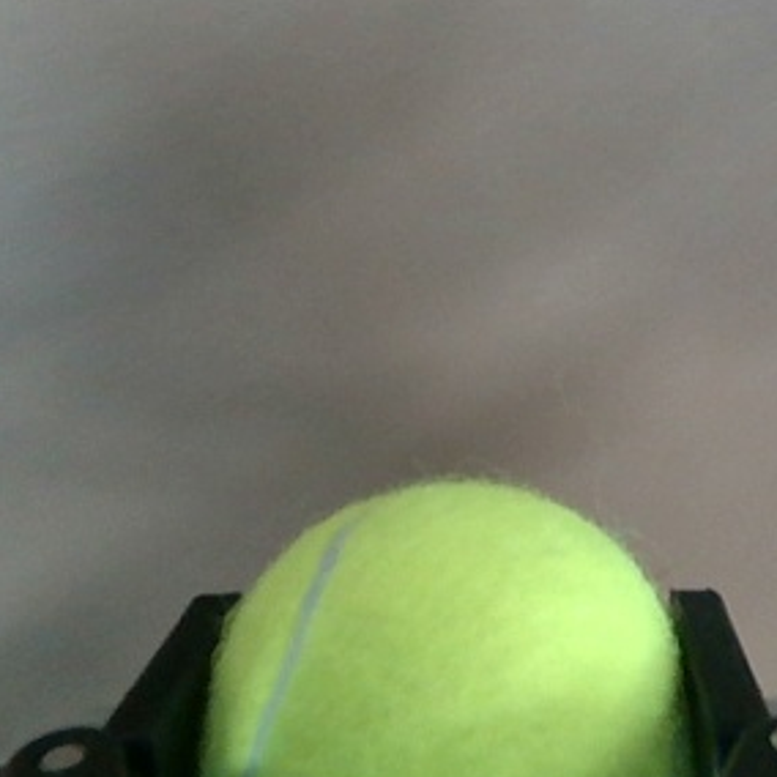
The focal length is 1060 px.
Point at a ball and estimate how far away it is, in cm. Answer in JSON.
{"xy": [452, 696], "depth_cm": 11.6}
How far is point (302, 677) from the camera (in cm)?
12.0
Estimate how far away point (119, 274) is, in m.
0.23
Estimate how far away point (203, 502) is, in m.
0.26
